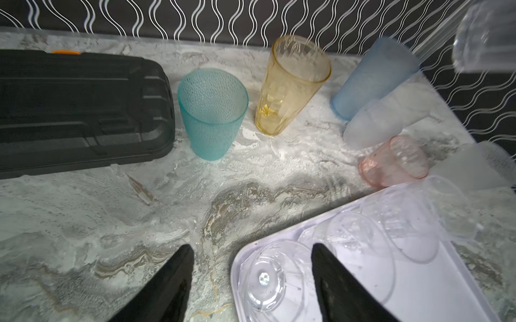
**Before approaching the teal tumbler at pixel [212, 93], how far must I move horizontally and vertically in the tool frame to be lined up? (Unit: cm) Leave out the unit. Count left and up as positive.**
[5.5, 4.5]

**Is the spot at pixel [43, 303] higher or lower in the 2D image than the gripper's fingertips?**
lower

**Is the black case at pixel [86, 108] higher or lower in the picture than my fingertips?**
higher

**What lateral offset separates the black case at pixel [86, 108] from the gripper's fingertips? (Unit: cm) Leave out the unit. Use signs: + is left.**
19.6

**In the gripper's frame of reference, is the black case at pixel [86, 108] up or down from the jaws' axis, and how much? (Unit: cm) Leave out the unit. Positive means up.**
3.6

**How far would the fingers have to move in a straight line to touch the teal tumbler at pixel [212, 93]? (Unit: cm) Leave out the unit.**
19.8

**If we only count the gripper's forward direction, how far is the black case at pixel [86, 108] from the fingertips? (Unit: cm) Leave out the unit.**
14.8

